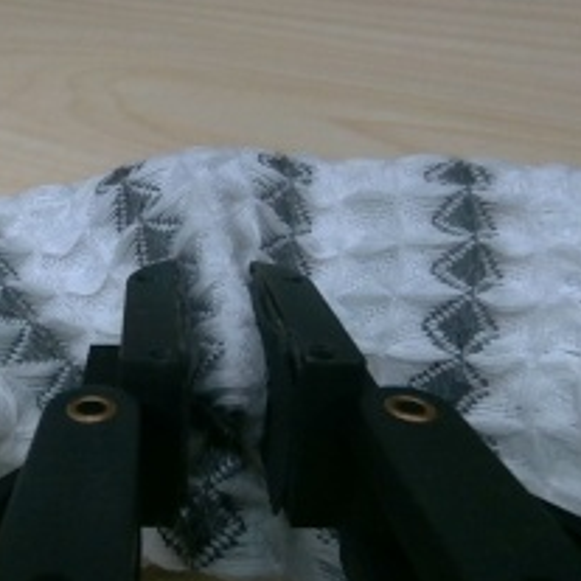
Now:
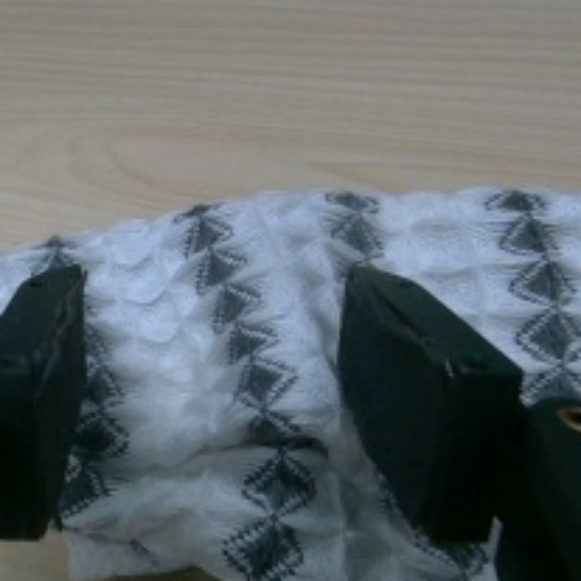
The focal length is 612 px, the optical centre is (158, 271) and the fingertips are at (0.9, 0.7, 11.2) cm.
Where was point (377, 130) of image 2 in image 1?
[405, 87]
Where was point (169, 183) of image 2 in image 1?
[176, 131]
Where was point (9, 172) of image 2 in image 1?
[2, 107]
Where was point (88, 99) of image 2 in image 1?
[92, 32]
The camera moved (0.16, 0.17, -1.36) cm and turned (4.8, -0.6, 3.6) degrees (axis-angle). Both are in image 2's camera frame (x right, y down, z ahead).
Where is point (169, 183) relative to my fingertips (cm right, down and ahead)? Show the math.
Same point in image 1: (176, 131)
Lens distortion: small
Without the rotation = (176, 131) rotated by (-4.8, 0.6, -3.6) degrees = (175, 183)
Parallax in x = 175 − 169 = 6 px, too small to triangulate
Estimated depth ≈ 19.2 cm
Right of the camera = (x − centre x) × depth / focal length = (169 − 158) × 19.2 / 612 = 0.3 cm
Down from the camera = (y − centre y) × depth / focal length = (183 − 271) × 19.2 / 612 = -2.8 cm
Offset = (right, down, depth) − fingertips = (0.3, -2.8, 19.2) − (0.9, 0.7, 11.2) = (-0.6, -3.5, 8.0) cm
Between the fingers? no
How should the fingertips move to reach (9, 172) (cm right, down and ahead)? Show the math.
Same point in image 1: (2, 107)
Lens distortion: small
Without the rotation = (2, 107) rotated by (-4.8, 0.6, -3.6) degrees = (3, 171)
Parallax in x = 3 − 9 = -6 px, too small to triangulate
Estimated depth ≈ 20.3 cm
Right of the camera = (x − centre x) × depth / focal length = (9 − 158) × 20.3 / 612 = -4.9 cm
Down from the camera = (y − centre y) × depth / focal length = (172 − 271) × 20.3 / 612 = -3.3 cm
Offset = (right, down, depth) − fingertips = (-4.9, -3.3, 20.3) − (0.9, 0.7, 11.2) = (-5.8, -4.0, 9.1) cm
Between the fingers? no
